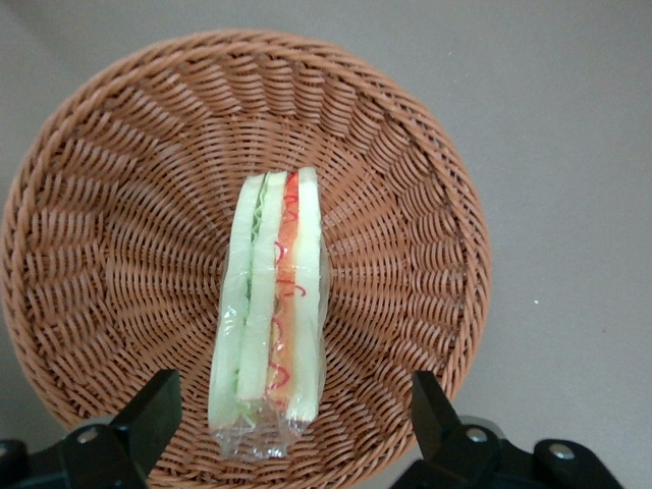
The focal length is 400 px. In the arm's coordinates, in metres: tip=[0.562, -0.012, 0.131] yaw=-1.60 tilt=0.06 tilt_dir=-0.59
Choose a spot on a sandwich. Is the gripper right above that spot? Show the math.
Sandwich: at (270, 305)
Where the gripper would land: (300, 365)
Gap right in the image ≈ -0.015 m
Gap up in the image ≈ 0.024 m
Image right, in the arm's axes = (cos(yaw), sin(yaw)) = (cos(-1.60), sin(-1.60)) = (-0.029, -1.000)
Image up, in the arm's axes = (-sin(yaw), cos(yaw)) = (1.000, -0.029)
Move = gap right × image right + gap up × image up = -0.015 × (-0.029, -1.000) + 0.024 × (1.000, -0.029) = (0.024, 0.014) m
Goal = tip + move = (0.562, -0.012) + (0.024, 0.014) = (0.586, 0.002) m
Distance to move = √(0.024² + 0.014²) = 0.028 m
Lined up (within 0.02 m)? 0.028 ≥ 0.02, so no
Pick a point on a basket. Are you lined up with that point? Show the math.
Basket: at (409, 205)
Where the gripper would land: (300, 365)
Gap right in the image ≈ 0.071 m
Gap up in the image ≈ 0.070 m
Image right, in the arm's axes = (cos(yaw), sin(yaw)) = (cos(-1.60), sin(-1.60)) = (-0.029, -1.000)
Image up, in the arm's axes = (-sin(yaw), cos(yaw)) = (1.000, -0.029)
Move = gap right × image right + gap up × image up = 0.071 × (-0.029, -1.000) + 0.070 × (1.000, -0.029) = (0.068, -0.073) m
Goal = tip + move = (0.562, -0.012) + (0.068, -0.073) = (0.630, -0.085) m
Distance to move = √(0.068² + (-0.073)²) = 0.100 m
Lined up (within 0.02 m)? 0.100 ≥ 0.02, so no
